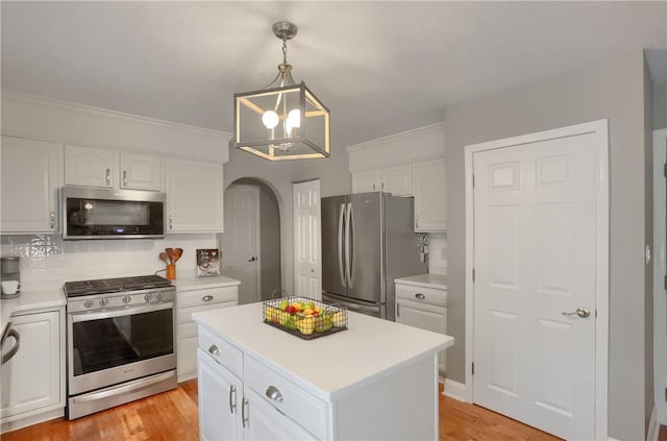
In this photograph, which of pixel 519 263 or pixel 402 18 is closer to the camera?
pixel 402 18

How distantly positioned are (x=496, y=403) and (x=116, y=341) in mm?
2946

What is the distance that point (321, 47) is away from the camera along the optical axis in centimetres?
190

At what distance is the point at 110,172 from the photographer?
304 cm

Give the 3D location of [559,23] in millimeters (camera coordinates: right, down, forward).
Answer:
(1093, -954, 1694)

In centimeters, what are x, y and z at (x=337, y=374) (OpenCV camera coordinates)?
(1, 54, 122)

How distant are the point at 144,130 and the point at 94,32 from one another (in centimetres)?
154

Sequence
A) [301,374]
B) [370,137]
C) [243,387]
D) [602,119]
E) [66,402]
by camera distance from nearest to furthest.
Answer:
[301,374] → [243,387] → [602,119] → [66,402] → [370,137]

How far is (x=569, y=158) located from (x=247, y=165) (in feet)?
11.4

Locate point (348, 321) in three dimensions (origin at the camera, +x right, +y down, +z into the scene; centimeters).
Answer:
(8, 55, 190)

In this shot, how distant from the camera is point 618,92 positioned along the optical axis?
205 cm

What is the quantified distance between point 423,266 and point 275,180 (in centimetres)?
232

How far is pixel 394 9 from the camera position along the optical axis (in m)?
1.58

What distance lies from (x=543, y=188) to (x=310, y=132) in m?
1.71

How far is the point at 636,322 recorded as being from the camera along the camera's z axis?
1995 millimetres

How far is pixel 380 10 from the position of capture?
158 centimetres

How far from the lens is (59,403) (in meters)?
2.52

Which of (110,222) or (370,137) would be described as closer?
(110,222)

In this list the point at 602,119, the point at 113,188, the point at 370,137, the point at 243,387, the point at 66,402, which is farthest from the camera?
the point at 370,137

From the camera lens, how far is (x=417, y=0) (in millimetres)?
1514

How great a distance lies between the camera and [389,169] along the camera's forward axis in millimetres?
3828

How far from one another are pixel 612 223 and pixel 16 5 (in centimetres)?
322

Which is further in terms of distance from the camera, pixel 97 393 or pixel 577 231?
pixel 97 393
